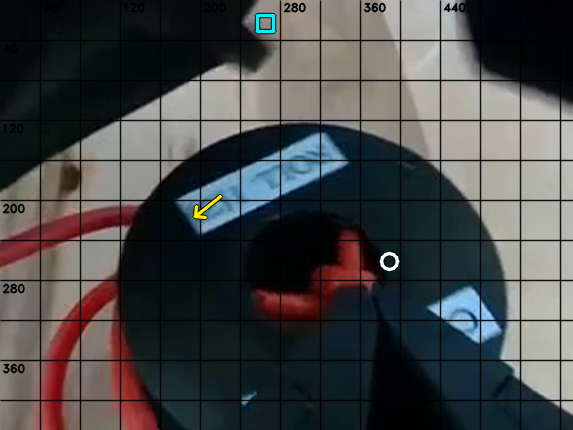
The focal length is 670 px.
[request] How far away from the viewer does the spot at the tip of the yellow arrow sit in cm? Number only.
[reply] 11.6
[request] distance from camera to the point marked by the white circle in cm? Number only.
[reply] 11.0
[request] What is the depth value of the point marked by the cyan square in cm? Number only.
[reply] 17.2
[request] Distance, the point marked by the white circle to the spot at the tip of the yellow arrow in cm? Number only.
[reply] 3.4
